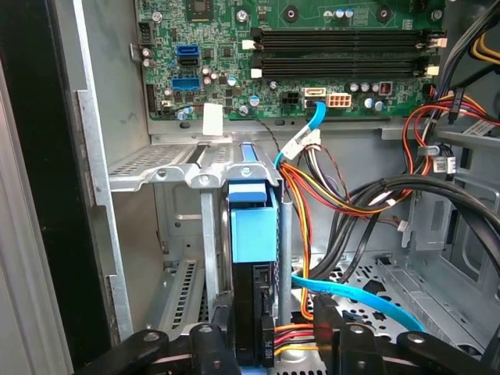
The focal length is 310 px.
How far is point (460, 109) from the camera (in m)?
0.239
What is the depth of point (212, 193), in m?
0.142
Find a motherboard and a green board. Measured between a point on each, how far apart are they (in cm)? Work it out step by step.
Motherboard: pixel (262, 58), depth ≈ 25.0 cm
Green board: pixel (219, 35), depth ≈ 24.9 cm
Difference across the image ≈ 4.0 cm
Depth difference = 25.0 − 24.9 = 0.1 cm
Total distance = √(difference across the image² + depth difference²) = √(4.0² + 0.1²) = 4.0 cm
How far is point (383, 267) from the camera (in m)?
0.312
